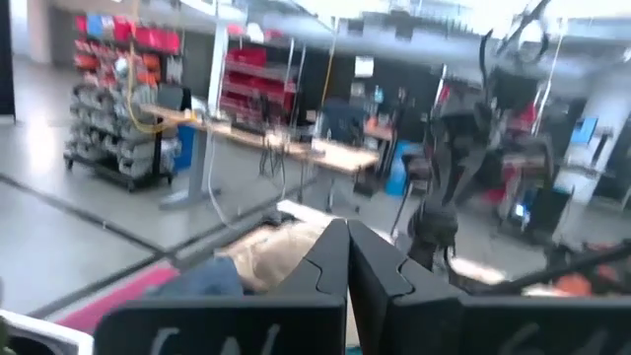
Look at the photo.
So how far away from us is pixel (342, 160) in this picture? ~7.1 ft.
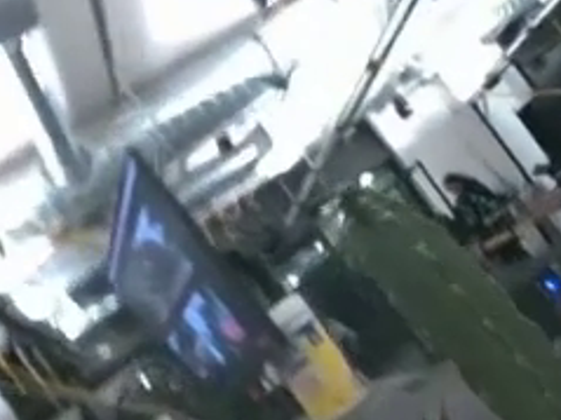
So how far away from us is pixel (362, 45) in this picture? ~16.8 ft.
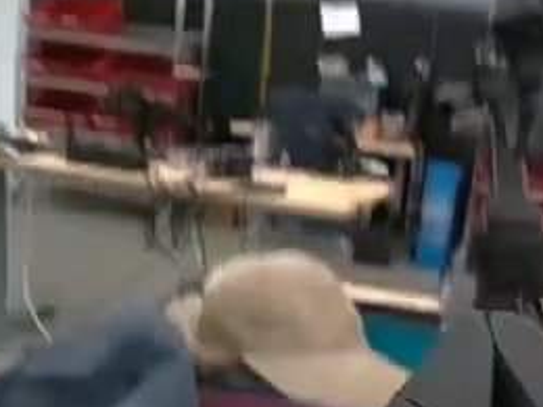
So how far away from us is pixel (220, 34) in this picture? ~18.4 ft.
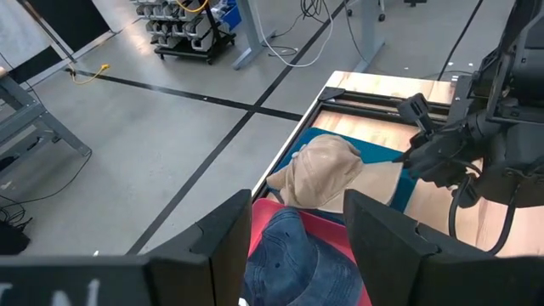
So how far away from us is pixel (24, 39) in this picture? ~12.5 ft.
